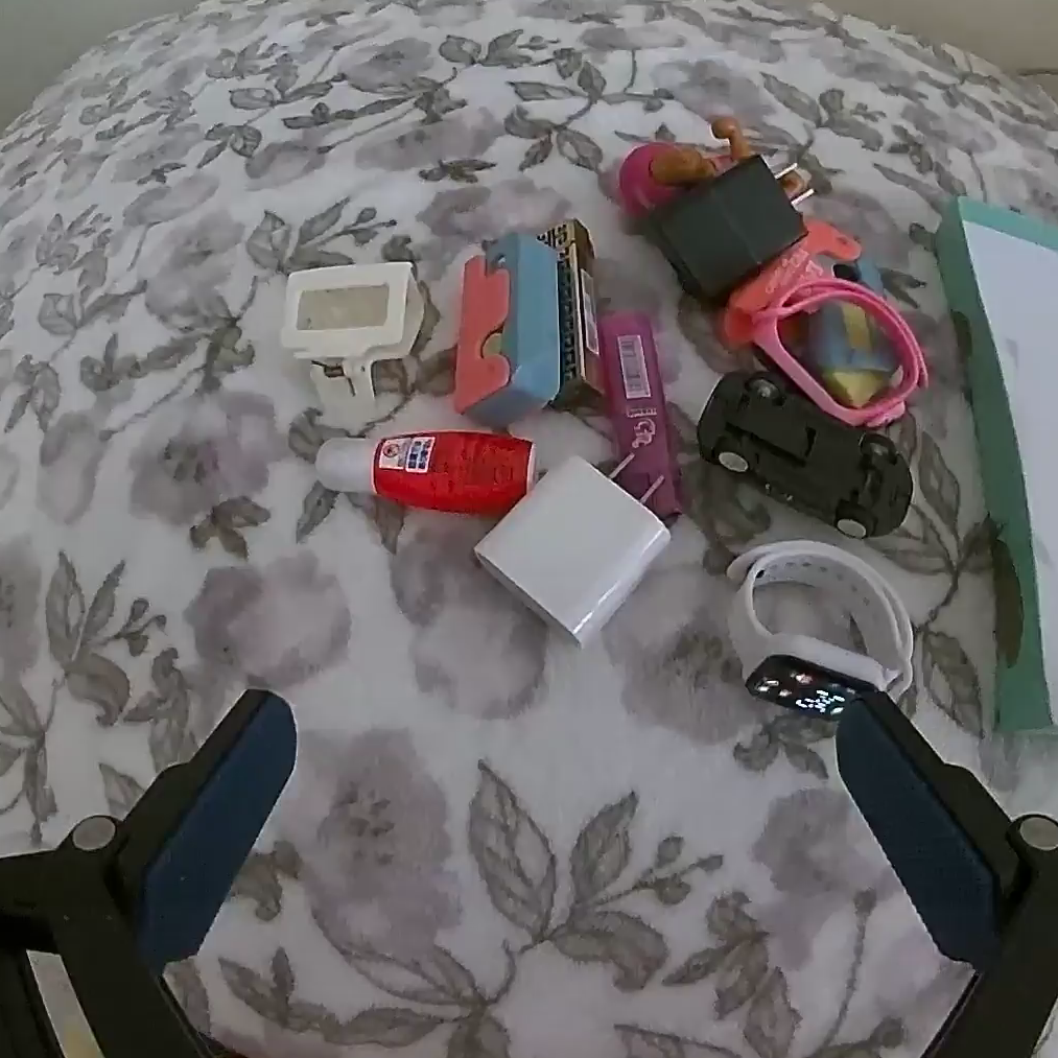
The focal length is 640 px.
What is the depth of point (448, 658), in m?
0.195
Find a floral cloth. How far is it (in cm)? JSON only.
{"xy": [556, 895], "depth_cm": 16.6}
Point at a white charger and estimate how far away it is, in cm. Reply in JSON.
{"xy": [579, 542], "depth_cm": 18.1}
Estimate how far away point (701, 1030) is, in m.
0.147
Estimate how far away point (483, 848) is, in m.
0.172
